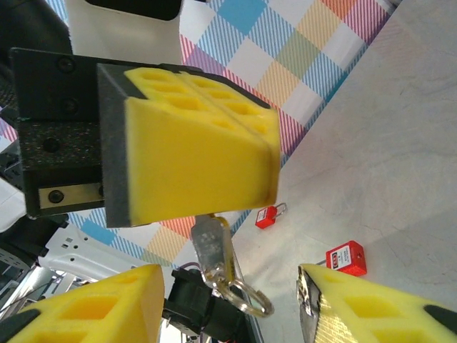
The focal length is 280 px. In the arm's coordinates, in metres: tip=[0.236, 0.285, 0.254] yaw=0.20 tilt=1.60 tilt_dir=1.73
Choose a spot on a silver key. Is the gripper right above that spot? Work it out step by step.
Silver key: pixel (211, 243)
Spot straight below the gripper: (229, 278)
Error right in the picture: about 0.006 m (measured in the arm's xy plane; from this camera angle, the point appears left of the landing spot)
Error up in the picture: about 0.002 m
Picture right, in the arm's axes = (cos(yaw), sin(yaw)) = (cos(0.20), sin(0.20)) = (0.980, 0.199)
Picture up, in the arm's axes = (-sin(yaw), cos(yaw)) = (-0.199, 0.980)
Move = error right * picture right + error up * picture up = 0.006 * (0.980, 0.199) + 0.002 * (-0.199, 0.980) = (0.005, 0.003) m
Goal = tip + move = (0.236, 0.285) + (0.005, 0.003) = (0.241, 0.288) m
Distance to move = sqrt(0.005^2 + 0.003^2) = 0.006 m
Lined up (within 0.02 m)? 0.006 < 0.02, so yes
